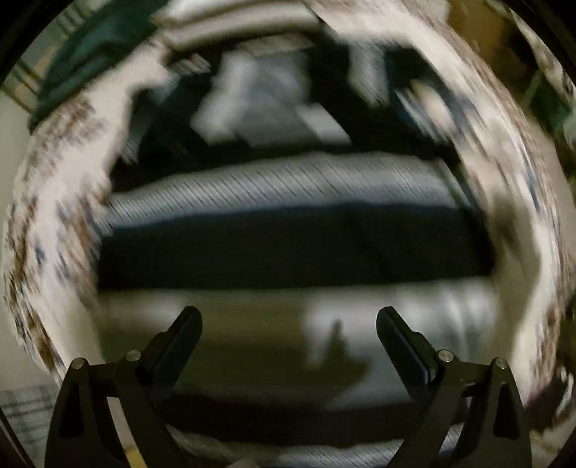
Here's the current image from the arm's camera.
Does the point at (136, 233) appear deeper in the image than the point at (136, 79)? Answer: no
Estimate the camera's range to the point at (439, 161). Use a full sentence. Answer: The camera is separated from the point at (439, 161) by 18.1 cm.
Has the point at (239, 96) got more than 40 cm of space between it and the camera? Answer: no
Taking 30 cm as the threshold, is the point at (280, 390) beyond it from the camera? Answer: no
For the point at (178, 86) and the point at (231, 335), how much farther from the camera is the first? Use a full sentence. Answer: The distance from the camera to the point at (178, 86) exceeds that to the point at (231, 335) by 8.9 cm.
